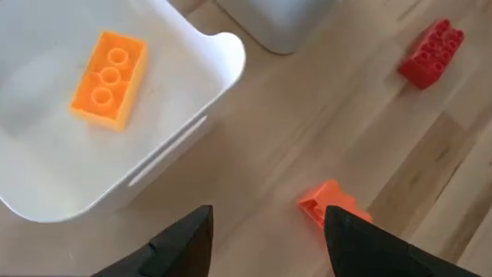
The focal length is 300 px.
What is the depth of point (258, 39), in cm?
25.5
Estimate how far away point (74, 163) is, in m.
0.209
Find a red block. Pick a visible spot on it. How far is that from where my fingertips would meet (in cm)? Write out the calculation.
Where the fingertips would meet: pixel (274, 221), depth: about 11.0 cm
Red block: pixel (430, 53), depth: about 27.2 cm
Forward = object depth - fingertip depth = 27.2 - 11.0 = 16.2 cm
Right of the fingertips: about 15.9 cm
Down from the fingertips: about -12.6 cm
Straight-line distance = sqrt(forward^2 + right^2 + down^2) = sqrt(16.2^2 + 15.9^2 + (-12.6)^2) = 26.0 cm
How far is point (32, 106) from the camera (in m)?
0.212
